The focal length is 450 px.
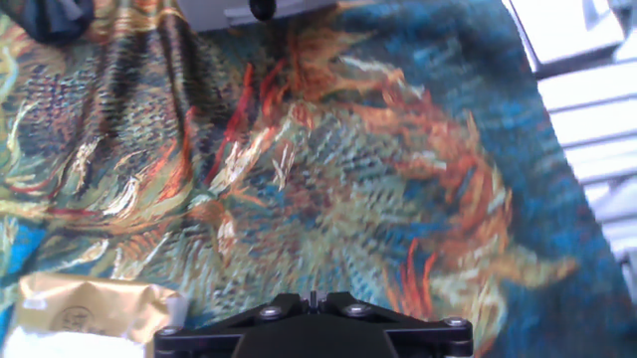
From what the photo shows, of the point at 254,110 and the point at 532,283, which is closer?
the point at 532,283

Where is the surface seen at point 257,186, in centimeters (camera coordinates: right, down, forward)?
(-6.5, 1.2, 45.0)

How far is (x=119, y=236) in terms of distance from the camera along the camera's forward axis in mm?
440

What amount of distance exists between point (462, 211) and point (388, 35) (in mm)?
203

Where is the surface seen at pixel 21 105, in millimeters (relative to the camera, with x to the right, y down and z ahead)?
(-317, -73, 476)

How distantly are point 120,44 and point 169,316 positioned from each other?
0.285 m

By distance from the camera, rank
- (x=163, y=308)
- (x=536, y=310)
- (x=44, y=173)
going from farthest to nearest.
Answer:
(x=44, y=173) → (x=536, y=310) → (x=163, y=308)

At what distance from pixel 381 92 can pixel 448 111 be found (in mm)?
72

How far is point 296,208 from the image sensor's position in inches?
17.48

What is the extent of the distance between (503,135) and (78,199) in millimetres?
431

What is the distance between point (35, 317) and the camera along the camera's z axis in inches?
14.50

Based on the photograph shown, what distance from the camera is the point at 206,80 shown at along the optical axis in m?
0.478

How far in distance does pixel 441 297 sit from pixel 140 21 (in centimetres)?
42.1

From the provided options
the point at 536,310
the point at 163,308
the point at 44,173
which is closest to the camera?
the point at 163,308

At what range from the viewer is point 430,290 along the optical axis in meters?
0.420

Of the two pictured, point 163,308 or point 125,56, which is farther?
point 125,56

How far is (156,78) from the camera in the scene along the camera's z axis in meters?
0.480

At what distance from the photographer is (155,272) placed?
16.95 inches

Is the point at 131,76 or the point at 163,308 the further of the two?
the point at 131,76

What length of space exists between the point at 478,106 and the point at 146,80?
35.0 centimetres

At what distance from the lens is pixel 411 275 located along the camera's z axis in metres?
0.425

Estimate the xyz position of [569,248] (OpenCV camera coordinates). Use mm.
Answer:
(238, 70, 433)

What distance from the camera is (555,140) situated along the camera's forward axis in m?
0.461
